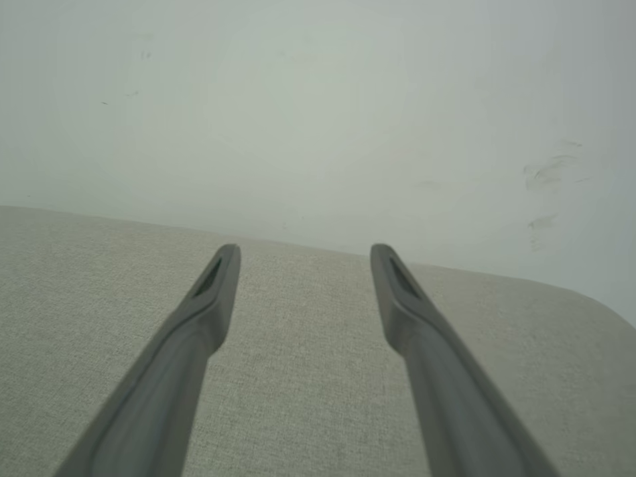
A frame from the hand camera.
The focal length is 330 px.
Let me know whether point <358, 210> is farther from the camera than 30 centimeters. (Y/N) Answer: Y
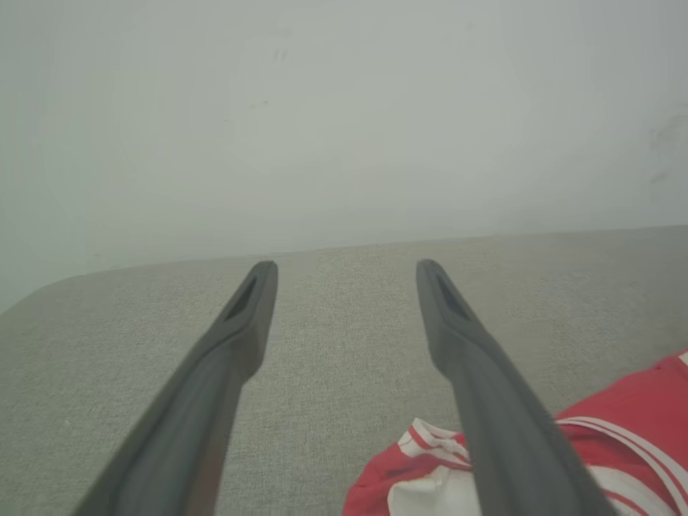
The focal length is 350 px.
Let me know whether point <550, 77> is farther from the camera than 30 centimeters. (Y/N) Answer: Y
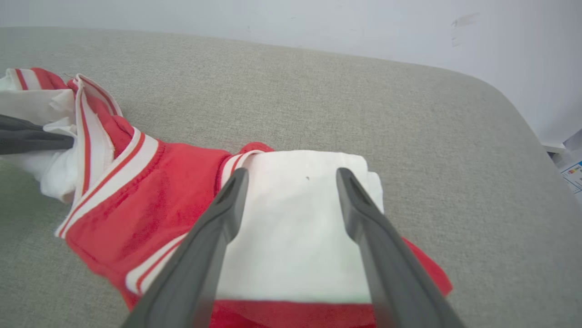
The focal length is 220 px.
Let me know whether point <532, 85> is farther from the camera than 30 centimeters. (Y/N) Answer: Y
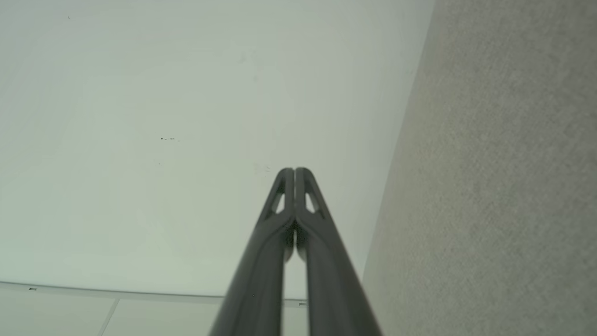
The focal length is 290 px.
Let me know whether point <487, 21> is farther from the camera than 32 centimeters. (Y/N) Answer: N
